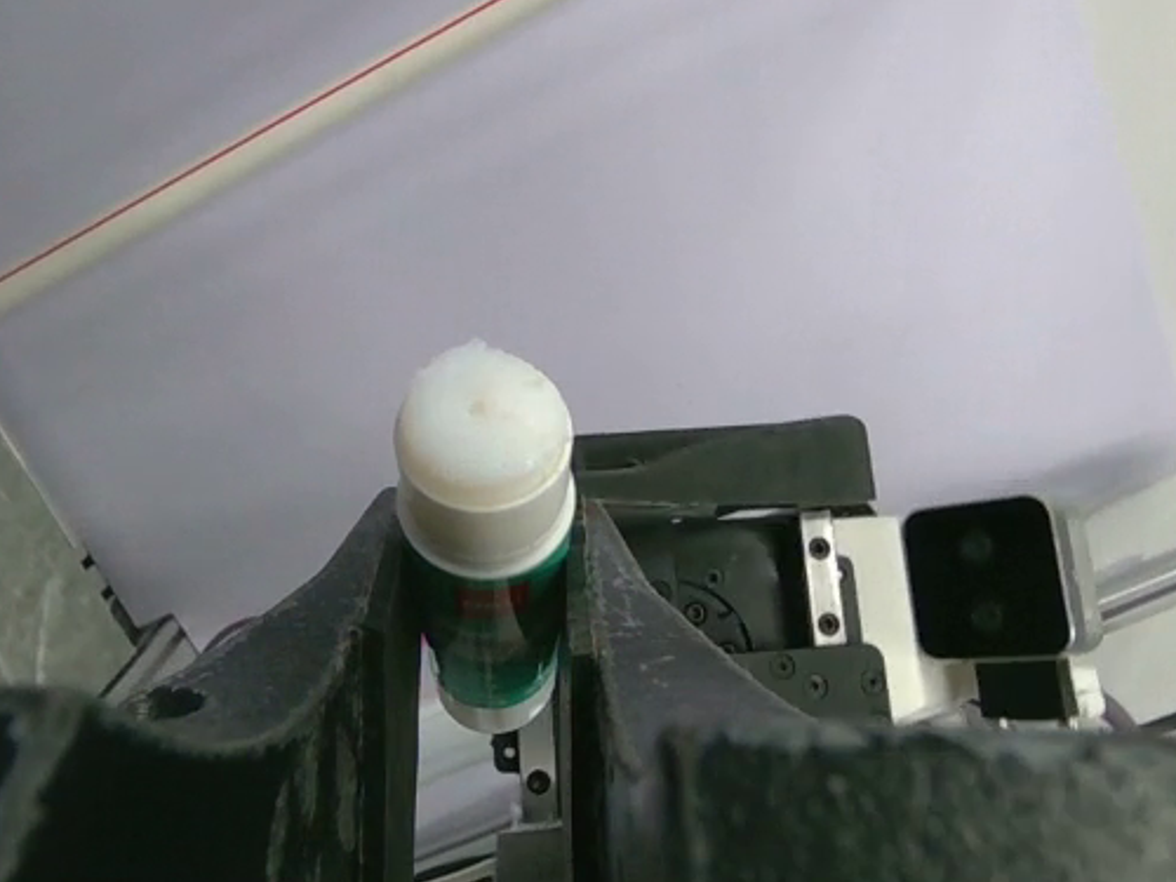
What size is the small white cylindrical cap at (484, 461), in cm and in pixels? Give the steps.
True size ~ 2.4 cm
Endpoints: (484, 344), (484, 577)
Apparent size = 577 - 344 = 233 px
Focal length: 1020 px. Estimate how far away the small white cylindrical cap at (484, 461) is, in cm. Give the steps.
Depth = focal length * true size / apparent size = 1020 * 2.4 / 233 = 10.5 cm
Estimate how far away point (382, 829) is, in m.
0.103
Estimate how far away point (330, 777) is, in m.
0.079
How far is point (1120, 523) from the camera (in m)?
0.927
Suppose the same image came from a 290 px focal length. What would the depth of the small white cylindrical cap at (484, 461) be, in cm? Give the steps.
Depth = focal length * true size / apparent size = 290 * 2.4 / 233 = 3.0 cm
